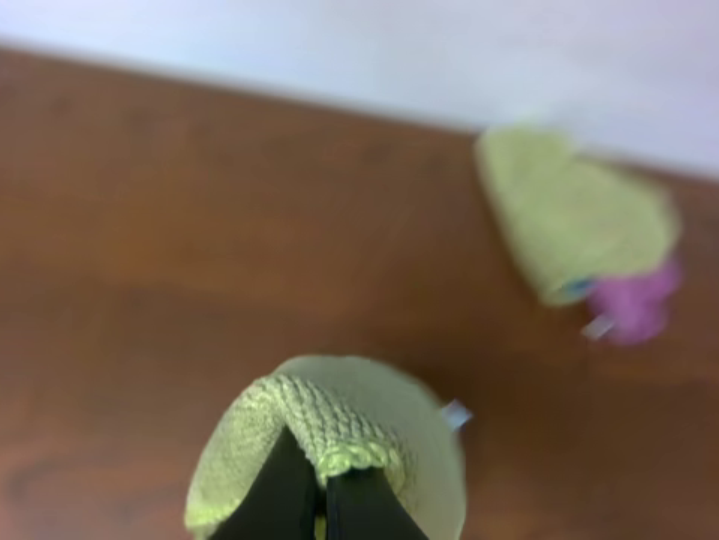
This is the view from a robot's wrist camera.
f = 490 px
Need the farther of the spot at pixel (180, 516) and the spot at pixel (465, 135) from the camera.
the spot at pixel (465, 135)
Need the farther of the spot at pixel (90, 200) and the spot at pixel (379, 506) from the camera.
the spot at pixel (90, 200)
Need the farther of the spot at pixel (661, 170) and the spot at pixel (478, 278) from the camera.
the spot at pixel (661, 170)
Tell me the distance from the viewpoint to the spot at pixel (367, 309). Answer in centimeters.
54.7 cm
